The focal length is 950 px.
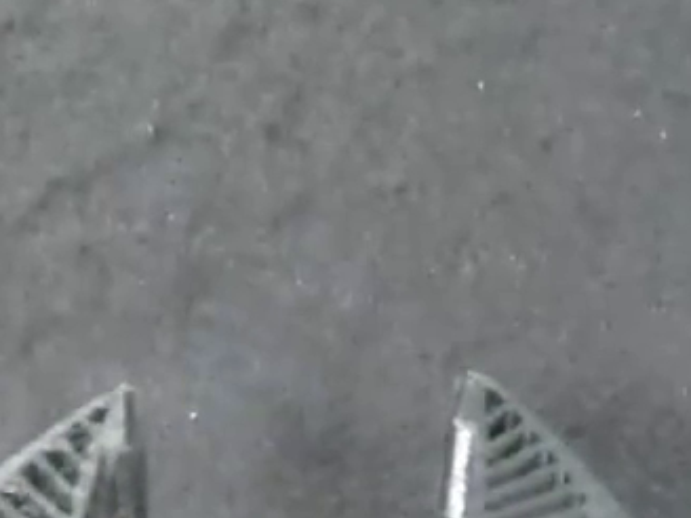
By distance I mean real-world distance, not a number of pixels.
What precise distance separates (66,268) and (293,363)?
0.139 feet

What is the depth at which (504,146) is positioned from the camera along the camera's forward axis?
17.1 cm

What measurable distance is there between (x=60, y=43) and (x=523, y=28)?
0.084m

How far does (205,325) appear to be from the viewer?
0.522 feet

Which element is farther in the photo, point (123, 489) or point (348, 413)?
point (348, 413)

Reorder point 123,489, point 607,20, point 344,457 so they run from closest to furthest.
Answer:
point 123,489, point 344,457, point 607,20

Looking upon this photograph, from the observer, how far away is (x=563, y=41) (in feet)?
0.583

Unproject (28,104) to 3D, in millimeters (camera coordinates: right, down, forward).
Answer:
(-57, -28, 168)

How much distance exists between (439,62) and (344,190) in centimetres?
3.0

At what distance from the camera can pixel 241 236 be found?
16.4cm

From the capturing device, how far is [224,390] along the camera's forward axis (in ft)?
0.513

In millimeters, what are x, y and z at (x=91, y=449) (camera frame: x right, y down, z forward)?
(-31, 23, 114)

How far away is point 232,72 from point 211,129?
1.2cm

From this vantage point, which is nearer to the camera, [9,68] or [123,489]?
[123,489]

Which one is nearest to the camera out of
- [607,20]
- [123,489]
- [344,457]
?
[123,489]

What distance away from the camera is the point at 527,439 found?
120 mm

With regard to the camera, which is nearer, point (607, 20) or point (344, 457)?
point (344, 457)

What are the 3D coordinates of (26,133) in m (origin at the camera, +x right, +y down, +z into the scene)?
(-0.057, -0.022, 0.166)

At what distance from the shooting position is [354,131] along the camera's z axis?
0.170m

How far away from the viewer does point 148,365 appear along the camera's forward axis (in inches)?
6.17

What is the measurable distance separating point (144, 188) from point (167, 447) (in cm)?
4.5

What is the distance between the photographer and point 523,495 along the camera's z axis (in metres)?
0.110

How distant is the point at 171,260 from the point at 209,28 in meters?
0.044
